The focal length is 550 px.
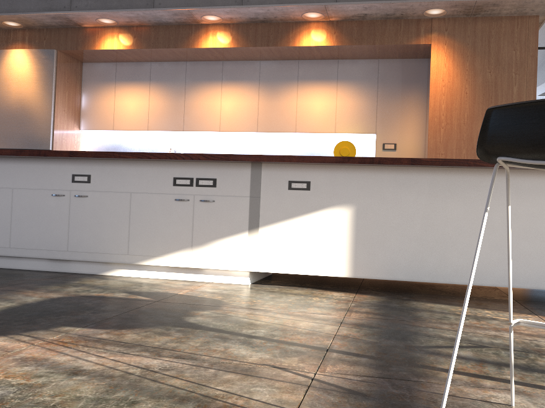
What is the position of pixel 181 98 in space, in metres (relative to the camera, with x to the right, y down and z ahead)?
(-1.16, -1.36, 7.06)

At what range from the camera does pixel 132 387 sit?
5.53 feet

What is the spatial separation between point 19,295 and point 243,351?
1.77 metres

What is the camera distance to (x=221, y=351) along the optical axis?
7.02 feet

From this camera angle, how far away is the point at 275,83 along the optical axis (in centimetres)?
679

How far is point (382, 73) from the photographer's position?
6.51 m

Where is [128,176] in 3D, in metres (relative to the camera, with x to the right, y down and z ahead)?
(-1.12, -0.22, 4.30)

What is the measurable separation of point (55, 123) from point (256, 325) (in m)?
5.19

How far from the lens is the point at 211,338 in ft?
7.74

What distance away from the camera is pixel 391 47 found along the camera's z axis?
608 centimetres

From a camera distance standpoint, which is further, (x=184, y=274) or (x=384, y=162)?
(x=184, y=274)

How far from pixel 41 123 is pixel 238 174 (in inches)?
150

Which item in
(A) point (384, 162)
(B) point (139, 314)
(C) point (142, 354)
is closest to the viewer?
(C) point (142, 354)

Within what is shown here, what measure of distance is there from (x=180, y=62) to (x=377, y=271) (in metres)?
4.39

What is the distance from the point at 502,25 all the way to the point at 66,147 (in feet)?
17.6

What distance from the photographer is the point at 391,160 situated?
374 cm

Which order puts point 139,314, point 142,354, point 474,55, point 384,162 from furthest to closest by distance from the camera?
point 474,55, point 384,162, point 139,314, point 142,354

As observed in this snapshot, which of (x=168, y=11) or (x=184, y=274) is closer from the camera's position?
(x=184, y=274)

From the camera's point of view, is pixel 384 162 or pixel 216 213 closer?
pixel 384 162

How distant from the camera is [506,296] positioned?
3.98 metres

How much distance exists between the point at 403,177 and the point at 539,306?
1.24 meters

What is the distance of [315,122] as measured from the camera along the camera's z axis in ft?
21.9

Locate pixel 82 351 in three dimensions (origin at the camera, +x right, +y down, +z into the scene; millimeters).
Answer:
(-712, 553, 2079)
